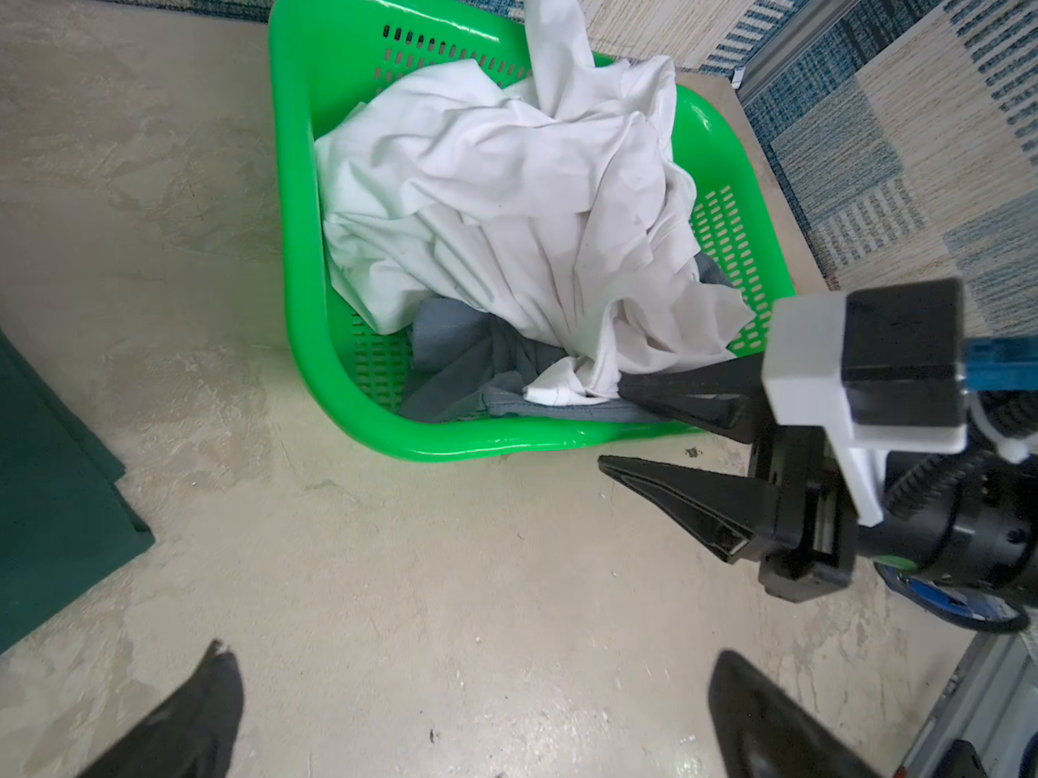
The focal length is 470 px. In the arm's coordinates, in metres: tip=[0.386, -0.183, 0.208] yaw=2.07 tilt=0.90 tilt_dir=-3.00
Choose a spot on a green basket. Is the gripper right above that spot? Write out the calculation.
Green basket: at (349, 41)
Going straight down, the gripper lands at: (328, 623)
Offset right in the image ≈ -0.032 m (measured parallel to the ground, though from here the point appears right of the landing spot)
Offset up in the image ≈ 0.299 m
Image right, in the arm's axes = (cos(yaw), sin(yaw)) = (cos(2.07), sin(2.07)) = (-0.479, 0.878)
Image up, in the arm's axes = (-sin(yaw), cos(yaw)) = (-0.878, -0.479)
Move = offset right · image right + offset up · image up = -0.032 · (-0.479, 0.878) + 0.299 · (-0.878, -0.479) = (-0.247, -0.171) m
Target = tip + move = (0.386, -0.183) + (-0.247, -0.171) = (0.139, -0.354) m
Distance to move = √((-0.247)² + (-0.171)²) = 0.300 m
Lined up (within 0.02 m)? 0.300 ≥ 0.02, so no
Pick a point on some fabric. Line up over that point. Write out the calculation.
Fabric: at (513, 199)
Going straight down, the gripper lands at: (328, 623)
Offset right in the image ≈ 0.070 m
Offset up in the image ≈ 0.220 m
Image right, in the arm's axes = (cos(yaw), sin(yaw)) = (cos(2.07), sin(2.07)) = (-0.479, 0.878)
Image up, in the arm's axes = (-sin(yaw), cos(yaw)) = (-0.878, -0.479)
Move = offset right · image right + offset up · image up = 0.070 · (-0.479, 0.878) + 0.220 · (-0.878, -0.479) = (-0.227, -0.044) m
Target = tip + move = (0.386, -0.183) + (-0.227, -0.044) = (0.159, -0.227) m
Distance to move = √((-0.227)² + (-0.044)²) = 0.231 m
Lined up before the move (within 0.02 m)? 0.231 ≥ 0.02, so no
